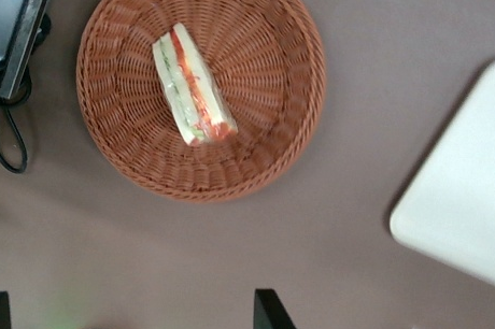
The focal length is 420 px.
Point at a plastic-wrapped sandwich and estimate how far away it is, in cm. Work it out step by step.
Position in the image: (201, 115)
Edges: (167, 97), (211, 75)
Size in the image = √((211 - 167)² + (97 - 75)²) = 49 px
True size ≈ 5.4 cm
Distance = focal length × true size / size in the image = 420 × 5.4 / 49 = 46.3 cm
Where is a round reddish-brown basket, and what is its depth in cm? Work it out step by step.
Position in the image: (254, 33)
Edges: (76, 76), (324, 76)
Size in the image = 324 - 76 = 248 px
True size ≈ 29.0 cm
Distance = focal length × true size / size in the image = 420 × 29.0 / 248 = 49.1 cm
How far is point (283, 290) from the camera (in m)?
0.624
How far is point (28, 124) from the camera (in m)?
0.593
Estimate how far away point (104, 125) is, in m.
0.533
